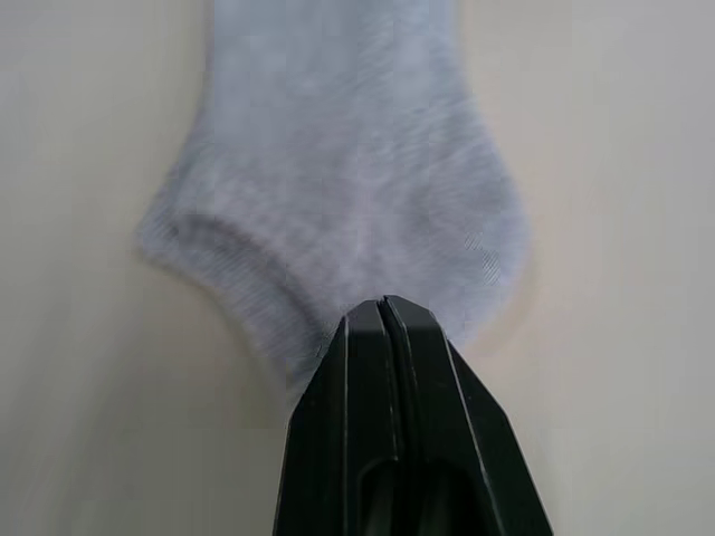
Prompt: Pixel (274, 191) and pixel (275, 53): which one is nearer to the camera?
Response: Pixel (274, 191).

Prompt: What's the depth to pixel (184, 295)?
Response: 4.3 inches.

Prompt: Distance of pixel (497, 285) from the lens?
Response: 4.2 inches.

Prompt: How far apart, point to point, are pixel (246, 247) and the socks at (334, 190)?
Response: 1.0 inches.

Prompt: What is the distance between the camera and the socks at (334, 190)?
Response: 4.4 inches.

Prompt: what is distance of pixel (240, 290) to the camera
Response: 4.1 inches.

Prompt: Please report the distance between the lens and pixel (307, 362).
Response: 3.8 inches.

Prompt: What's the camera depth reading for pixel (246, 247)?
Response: 4.1 inches.

